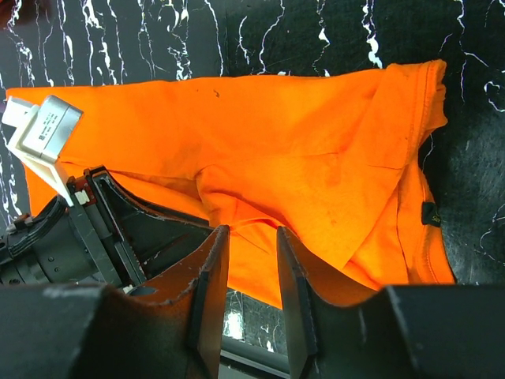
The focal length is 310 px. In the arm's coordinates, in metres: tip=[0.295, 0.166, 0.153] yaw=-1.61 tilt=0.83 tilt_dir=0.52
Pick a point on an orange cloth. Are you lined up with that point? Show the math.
Orange cloth: at (255, 154)
Where the gripper would land if it went straight down: (328, 190)
Error right in the picture: about -0.072 m
Error up in the picture: about 0.027 m
Picture right, in the arm's axes = (cos(yaw), sin(yaw)) = (cos(-1.61), sin(-1.61)) = (-0.039, -0.999)
Picture up, in the arm's axes = (-sin(yaw), cos(yaw)) = (0.999, -0.039)
Move = error right * picture right + error up * picture up = -0.072 * (-0.039, -0.999) + 0.027 * (0.999, -0.039) = (0.030, 0.071) m
Goal = tip + move = (0.295, 0.166) + (0.030, 0.071) = (0.325, 0.237) m
Distance to move = sqrt(0.030^2 + 0.071^2) = 0.077 m
Lined up (within 0.02 m)? 0.077 >= 0.02, so no
